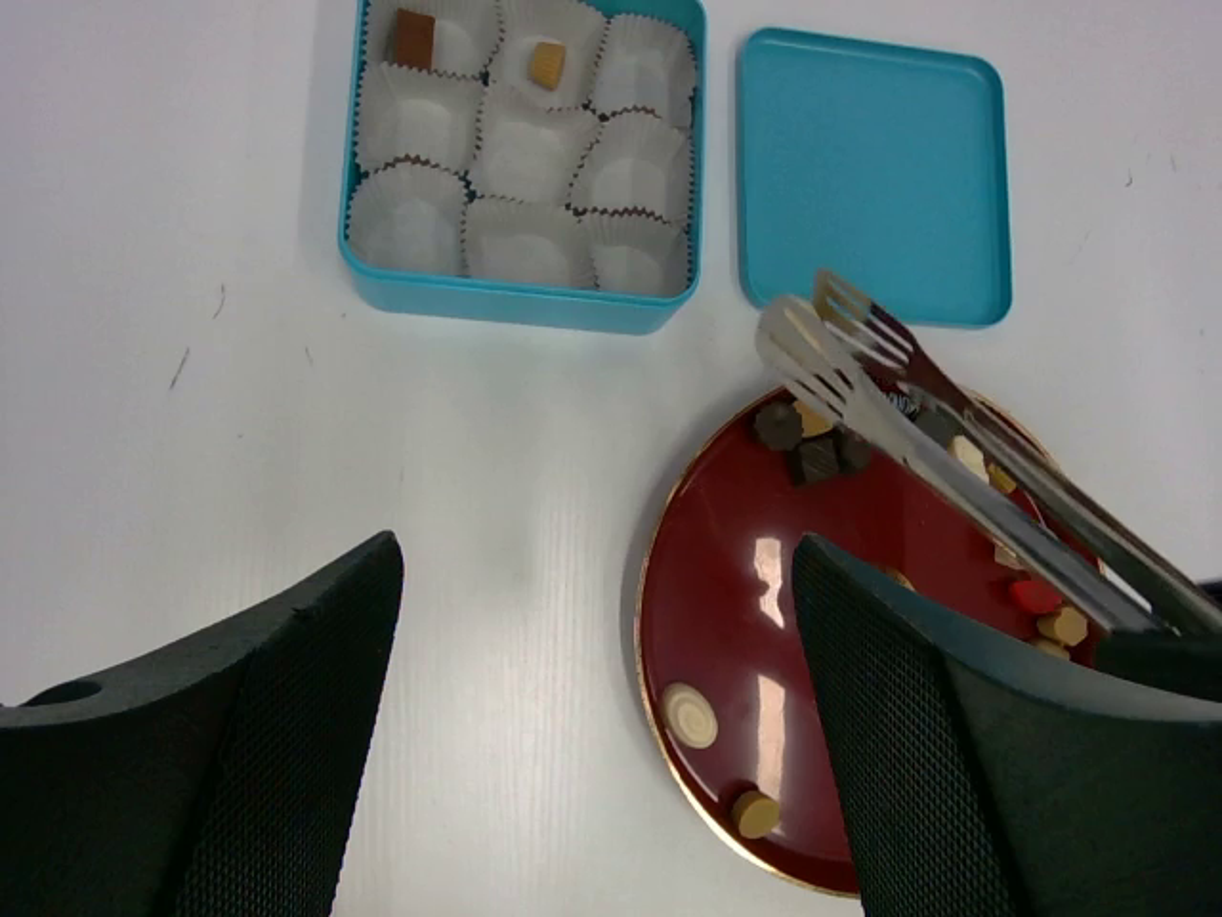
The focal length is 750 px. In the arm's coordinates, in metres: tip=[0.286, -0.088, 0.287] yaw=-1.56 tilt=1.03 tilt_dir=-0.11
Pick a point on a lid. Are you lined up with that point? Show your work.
Lid: pixel (871, 144)
Spot straight below the gripper: (505, 564)
Offset right in the picture ≈ 0.233 m
Offset up in the picture ≈ 0.271 m
Picture right, in the arm's axes = (cos(yaw), sin(yaw)) = (cos(-1.56), sin(-1.56)) = (0.011, -1.000)
Picture up, in the arm's axes = (-sin(yaw), cos(yaw)) = (1.000, 0.011)
Move = offset right * picture right + offset up * picture up = 0.233 * (0.011, -1.000) + 0.271 * (1.000, 0.011) = (0.274, -0.230) m
Target = tip + move = (0.286, -0.088) + (0.274, -0.230) = (0.560, -0.318) m
Distance to move = sqrt(0.274^2 + (-0.230)^2) = 0.358 m
Lined up (within 0.02 m)? 0.358 >= 0.02, so no
